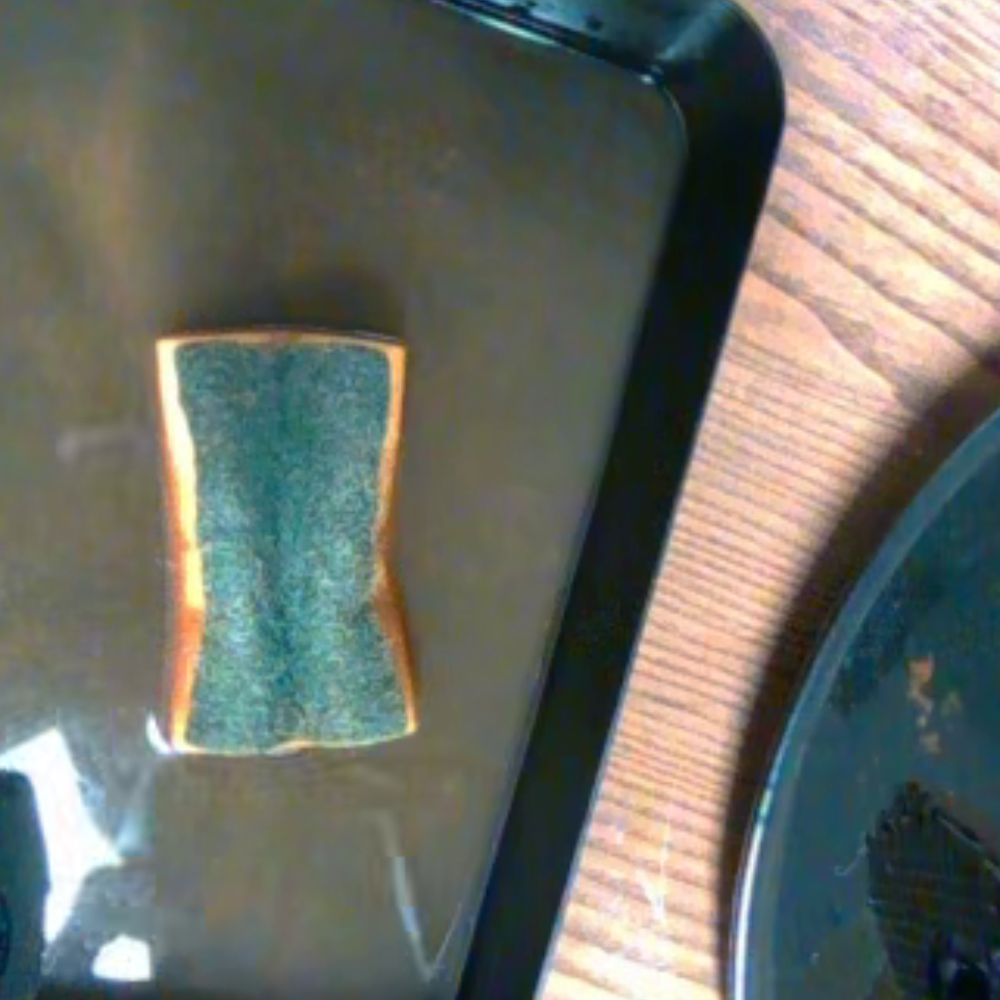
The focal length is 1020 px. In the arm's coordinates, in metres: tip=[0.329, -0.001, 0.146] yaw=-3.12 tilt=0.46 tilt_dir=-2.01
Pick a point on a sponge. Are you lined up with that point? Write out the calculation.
Sponge: pixel (288, 543)
Going straight down, the gripper lands at: (326, 593)
Gap right in the picture ~ -0.009 m
Gap up in the picture ~ 0.012 m
Picture right, in the arm's axes = (cos(yaw), sin(yaw)) = (cos(-3.12), sin(-3.12)) = (-1.000, -0.022)
Picture up, in the arm's axes = (-sin(yaw), cos(yaw)) = (0.022, -1.000)
Move = gap right * picture right + gap up * picture up = -0.009 * (-1.000, -0.022) + 0.012 * (0.022, -1.000) = (0.009, -0.012) m
Target = tip + move = (0.329, -0.001) + (0.009, -0.012) = (0.338, -0.013) m
Distance to move = sqrt(0.009**2 + (-0.012)**2) = 0.015 m
Lined up (within 0.02 m)? 0.015 < 0.02, so yes
